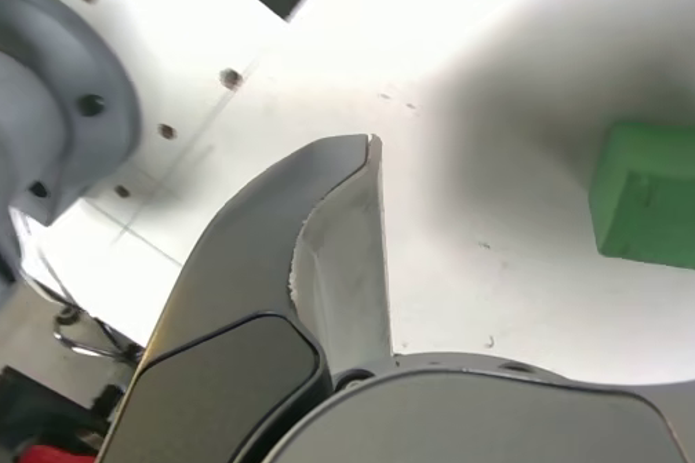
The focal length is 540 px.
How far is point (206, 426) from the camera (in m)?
0.062
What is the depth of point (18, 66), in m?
0.232
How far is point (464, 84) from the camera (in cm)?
21.8
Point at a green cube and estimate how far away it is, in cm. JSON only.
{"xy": [669, 188], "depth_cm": 18.3}
